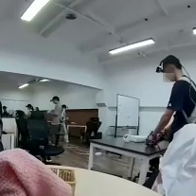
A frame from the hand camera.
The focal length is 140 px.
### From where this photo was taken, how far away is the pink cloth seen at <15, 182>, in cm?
About 7.8 cm

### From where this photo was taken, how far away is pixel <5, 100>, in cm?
About 439.6 cm

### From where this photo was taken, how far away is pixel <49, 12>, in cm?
About 336.3 cm

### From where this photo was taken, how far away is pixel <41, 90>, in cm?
About 539.7 cm

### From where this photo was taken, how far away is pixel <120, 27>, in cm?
About 421.7 cm

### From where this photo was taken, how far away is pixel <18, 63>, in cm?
About 333.7 cm

